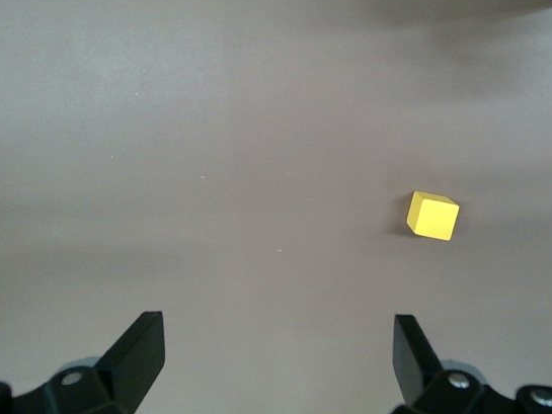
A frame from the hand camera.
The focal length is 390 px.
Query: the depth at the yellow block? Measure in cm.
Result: Close to 51.1 cm.
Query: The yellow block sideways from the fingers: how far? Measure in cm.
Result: Looks like 17.6 cm to the right.
